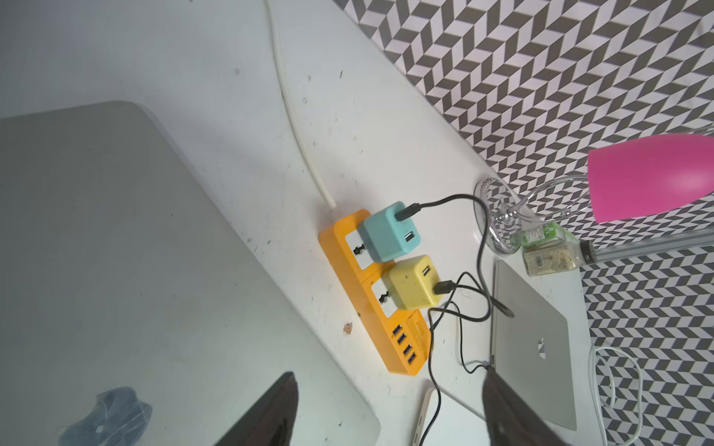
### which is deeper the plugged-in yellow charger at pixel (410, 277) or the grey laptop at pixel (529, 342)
the grey laptop

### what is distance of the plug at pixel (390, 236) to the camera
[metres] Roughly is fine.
0.23 m

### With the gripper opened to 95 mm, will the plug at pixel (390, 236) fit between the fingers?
yes

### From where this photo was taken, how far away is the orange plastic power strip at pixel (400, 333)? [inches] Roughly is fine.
10 in

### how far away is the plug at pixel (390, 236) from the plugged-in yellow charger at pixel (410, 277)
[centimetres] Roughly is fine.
4 cm

